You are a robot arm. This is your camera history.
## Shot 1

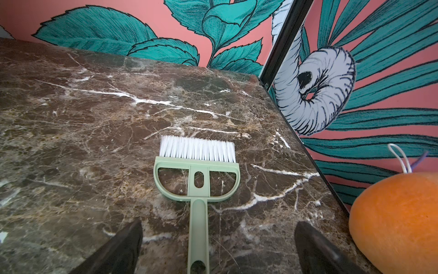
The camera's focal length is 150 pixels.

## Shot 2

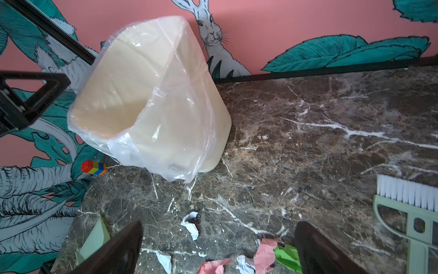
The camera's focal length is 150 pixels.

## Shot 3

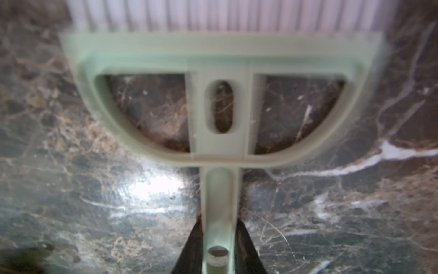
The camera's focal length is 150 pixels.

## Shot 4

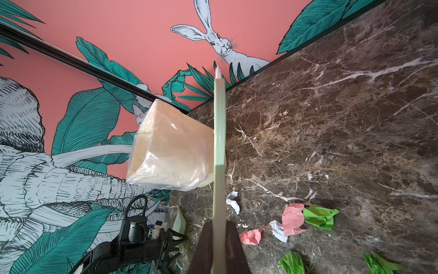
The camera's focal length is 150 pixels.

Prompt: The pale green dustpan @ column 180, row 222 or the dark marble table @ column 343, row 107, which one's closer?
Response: dark marble table

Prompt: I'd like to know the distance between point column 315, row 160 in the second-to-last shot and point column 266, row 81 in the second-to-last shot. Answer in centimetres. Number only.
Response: 5

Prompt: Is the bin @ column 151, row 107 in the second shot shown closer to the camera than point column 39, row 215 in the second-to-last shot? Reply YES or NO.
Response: NO

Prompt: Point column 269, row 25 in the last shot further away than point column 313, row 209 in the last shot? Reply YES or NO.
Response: YES

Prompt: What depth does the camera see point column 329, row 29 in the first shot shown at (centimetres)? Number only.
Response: 31

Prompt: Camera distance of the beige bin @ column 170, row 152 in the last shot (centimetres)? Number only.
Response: 39

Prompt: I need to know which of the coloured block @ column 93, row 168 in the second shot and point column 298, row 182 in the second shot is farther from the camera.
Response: coloured block @ column 93, row 168 in the second shot

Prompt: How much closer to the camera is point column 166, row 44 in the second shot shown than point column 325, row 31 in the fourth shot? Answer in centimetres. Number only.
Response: 9

